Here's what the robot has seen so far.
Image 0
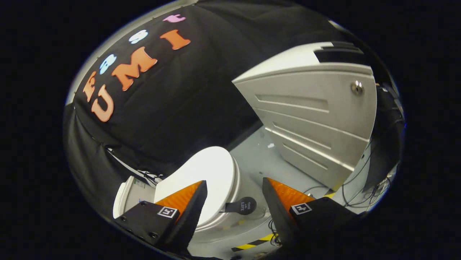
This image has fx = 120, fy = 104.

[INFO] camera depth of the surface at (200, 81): 1035 millimeters
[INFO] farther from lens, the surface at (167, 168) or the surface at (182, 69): the surface at (167, 168)
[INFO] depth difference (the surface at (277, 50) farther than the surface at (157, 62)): 119 millimeters
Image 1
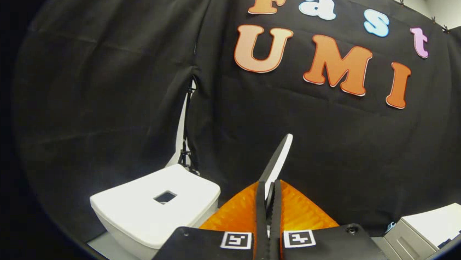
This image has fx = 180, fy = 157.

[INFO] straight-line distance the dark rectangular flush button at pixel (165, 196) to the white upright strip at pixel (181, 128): 1182 millimeters
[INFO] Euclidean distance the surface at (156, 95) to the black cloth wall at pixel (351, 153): 1416 millimeters
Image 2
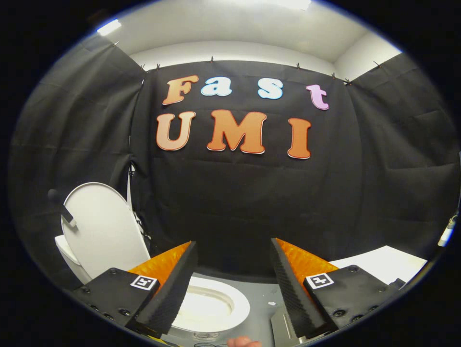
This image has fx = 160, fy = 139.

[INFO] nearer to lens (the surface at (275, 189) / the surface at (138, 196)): the surface at (275, 189)
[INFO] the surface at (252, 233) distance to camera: 1226 millimeters
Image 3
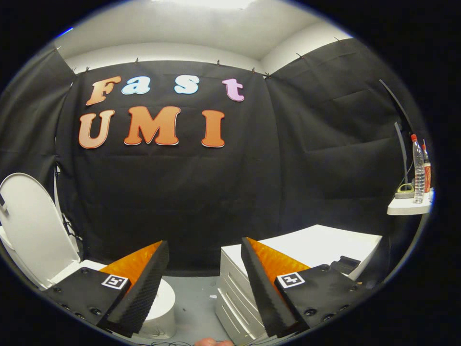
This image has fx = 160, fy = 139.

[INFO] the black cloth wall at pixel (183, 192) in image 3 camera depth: 1195 millimeters
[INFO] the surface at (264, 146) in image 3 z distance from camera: 1398 millimeters
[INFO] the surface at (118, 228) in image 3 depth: 1041 millimeters
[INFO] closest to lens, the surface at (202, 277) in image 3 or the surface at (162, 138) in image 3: the surface at (162, 138) in image 3
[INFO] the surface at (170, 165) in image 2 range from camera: 1308 millimeters
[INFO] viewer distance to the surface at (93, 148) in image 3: 932 millimeters
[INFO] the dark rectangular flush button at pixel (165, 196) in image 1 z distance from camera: 500 millimeters
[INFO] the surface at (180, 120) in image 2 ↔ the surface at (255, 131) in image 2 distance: 668 millimeters
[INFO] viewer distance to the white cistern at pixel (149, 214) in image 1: 393 millimeters
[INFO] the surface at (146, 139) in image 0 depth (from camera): 1048 millimeters
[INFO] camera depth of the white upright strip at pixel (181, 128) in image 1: 1631 millimeters
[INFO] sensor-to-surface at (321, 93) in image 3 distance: 944 millimeters
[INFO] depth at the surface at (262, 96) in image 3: 1428 millimeters
